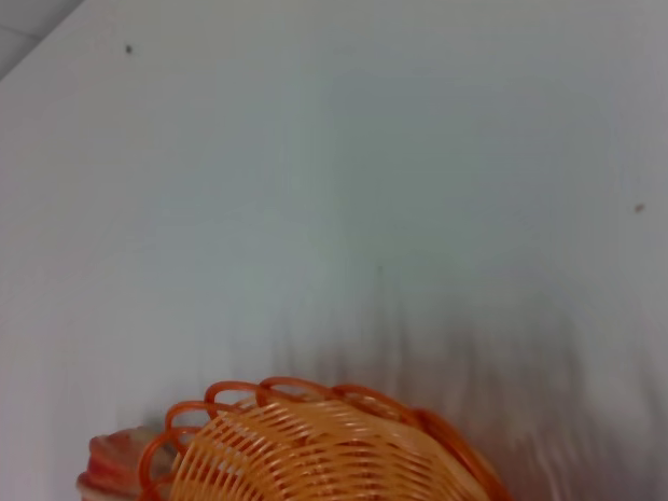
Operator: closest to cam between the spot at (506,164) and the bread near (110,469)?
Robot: the spot at (506,164)
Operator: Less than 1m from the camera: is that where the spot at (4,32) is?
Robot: yes
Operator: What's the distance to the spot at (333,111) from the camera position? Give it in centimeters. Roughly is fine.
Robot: around 26cm
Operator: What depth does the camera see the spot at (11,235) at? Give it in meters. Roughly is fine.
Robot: around 0.46m
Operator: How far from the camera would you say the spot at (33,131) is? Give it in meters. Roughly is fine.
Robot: around 0.45m
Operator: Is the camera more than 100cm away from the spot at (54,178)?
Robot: no
